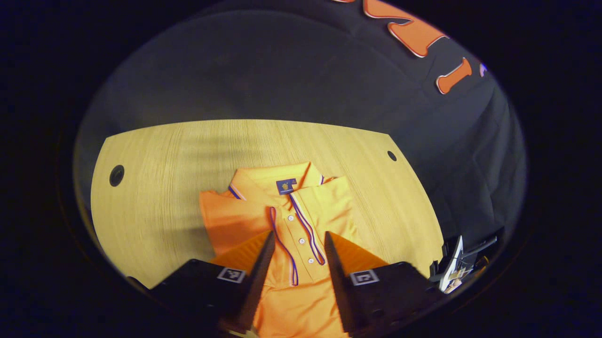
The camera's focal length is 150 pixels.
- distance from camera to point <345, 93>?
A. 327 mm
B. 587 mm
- A
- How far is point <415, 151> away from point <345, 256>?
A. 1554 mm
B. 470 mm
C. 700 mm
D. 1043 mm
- C
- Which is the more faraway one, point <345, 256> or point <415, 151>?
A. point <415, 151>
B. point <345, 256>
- A
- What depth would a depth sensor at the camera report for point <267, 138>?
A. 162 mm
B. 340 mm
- B
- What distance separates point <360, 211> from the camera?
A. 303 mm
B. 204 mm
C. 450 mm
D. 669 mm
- A
